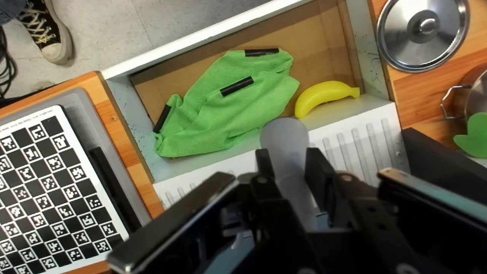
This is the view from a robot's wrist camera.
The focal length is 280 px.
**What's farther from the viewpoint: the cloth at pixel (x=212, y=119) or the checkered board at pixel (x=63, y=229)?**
The cloth

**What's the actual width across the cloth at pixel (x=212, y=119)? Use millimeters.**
116 mm

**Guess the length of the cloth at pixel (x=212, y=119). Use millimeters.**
254 mm

